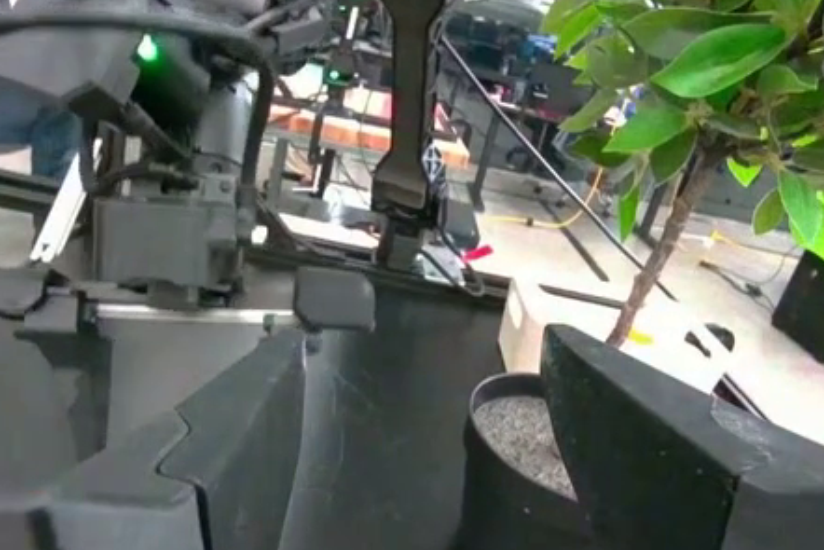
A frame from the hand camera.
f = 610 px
gripper to the plant pot at (524, 539): go left or go right?
right
How far should I advance the hand so its fingertips are level with the plant pot at (524, 539)?
approx. 154 millimetres
